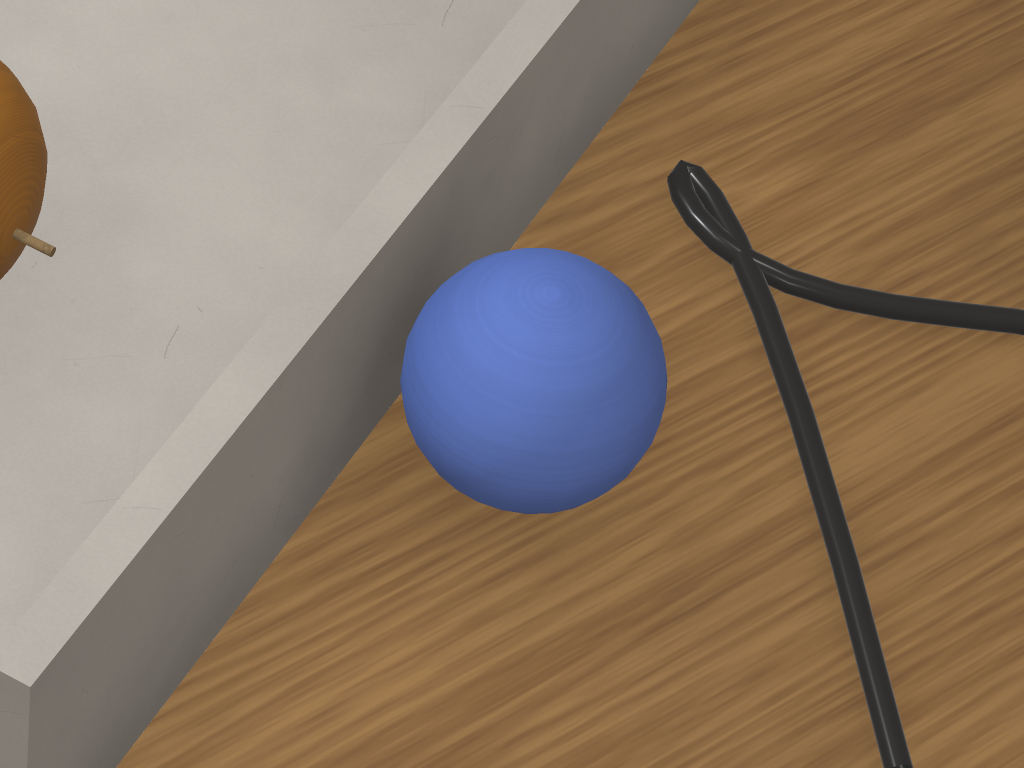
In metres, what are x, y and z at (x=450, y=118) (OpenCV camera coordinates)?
(-0.014, -0.060, 0.752)

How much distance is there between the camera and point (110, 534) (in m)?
0.66

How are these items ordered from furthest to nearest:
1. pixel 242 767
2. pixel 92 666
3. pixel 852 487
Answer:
pixel 852 487 > pixel 242 767 > pixel 92 666

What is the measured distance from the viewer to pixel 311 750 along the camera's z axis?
72.7 cm

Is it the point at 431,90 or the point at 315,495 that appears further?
the point at 431,90

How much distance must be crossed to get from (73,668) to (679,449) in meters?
0.19

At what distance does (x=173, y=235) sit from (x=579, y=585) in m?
0.14

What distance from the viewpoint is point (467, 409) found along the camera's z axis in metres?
0.74

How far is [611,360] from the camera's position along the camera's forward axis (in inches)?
29.07

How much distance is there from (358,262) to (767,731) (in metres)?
0.14

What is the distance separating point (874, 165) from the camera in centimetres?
86.7

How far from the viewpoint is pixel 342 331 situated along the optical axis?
28.54 inches

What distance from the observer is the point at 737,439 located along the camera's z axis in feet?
2.63

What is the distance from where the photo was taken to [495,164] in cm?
78.0

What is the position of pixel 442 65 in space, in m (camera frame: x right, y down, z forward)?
(-0.018, -0.083, 0.865)

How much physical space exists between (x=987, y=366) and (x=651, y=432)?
114mm

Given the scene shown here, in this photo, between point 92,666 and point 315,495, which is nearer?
point 92,666
